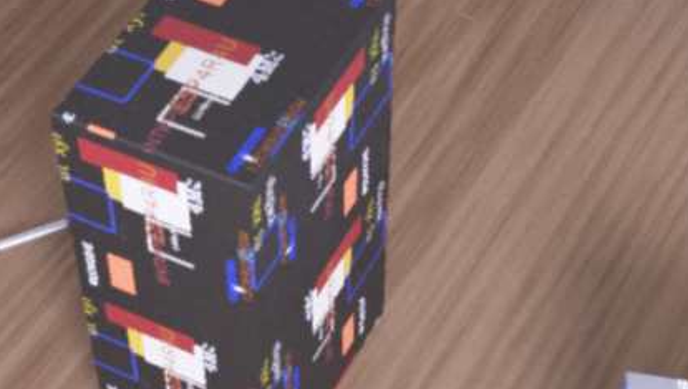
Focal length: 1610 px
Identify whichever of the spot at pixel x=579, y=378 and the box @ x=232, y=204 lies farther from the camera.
the spot at pixel x=579, y=378
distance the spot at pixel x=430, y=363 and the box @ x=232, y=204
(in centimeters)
18.0 cm
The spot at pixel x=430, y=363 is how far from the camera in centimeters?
61.4 cm
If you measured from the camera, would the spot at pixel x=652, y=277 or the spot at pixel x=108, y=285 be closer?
the spot at pixel x=108, y=285
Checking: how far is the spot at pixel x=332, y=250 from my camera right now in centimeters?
53.9 cm
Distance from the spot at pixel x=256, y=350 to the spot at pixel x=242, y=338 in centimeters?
0.6 cm
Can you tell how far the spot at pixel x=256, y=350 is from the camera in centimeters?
50.5 cm
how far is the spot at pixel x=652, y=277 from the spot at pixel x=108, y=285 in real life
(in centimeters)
23.4 cm
